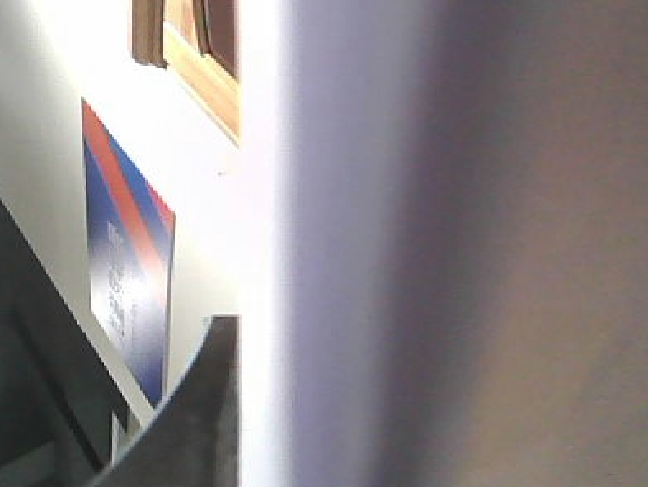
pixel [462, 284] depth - 19.7 cm
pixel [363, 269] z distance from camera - 8.3 cm
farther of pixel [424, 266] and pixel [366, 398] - pixel [366, 398]
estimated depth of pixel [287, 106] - 6.9 cm
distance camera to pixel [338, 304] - 8.4 cm
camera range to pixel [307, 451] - 8.7 cm
